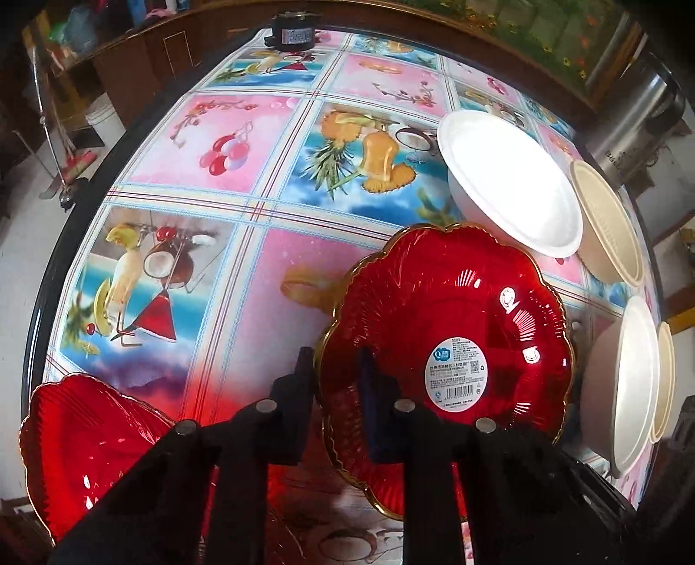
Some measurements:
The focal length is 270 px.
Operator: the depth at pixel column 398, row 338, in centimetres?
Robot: 13.6 cm.
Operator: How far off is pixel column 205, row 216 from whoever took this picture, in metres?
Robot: 0.157 m.
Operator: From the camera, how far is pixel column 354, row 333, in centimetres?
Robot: 12.0 cm.
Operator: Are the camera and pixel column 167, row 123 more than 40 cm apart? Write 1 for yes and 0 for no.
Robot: 0
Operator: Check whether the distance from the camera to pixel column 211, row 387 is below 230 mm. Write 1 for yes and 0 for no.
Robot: 1
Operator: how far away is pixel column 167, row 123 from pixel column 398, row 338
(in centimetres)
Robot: 27.7 cm.
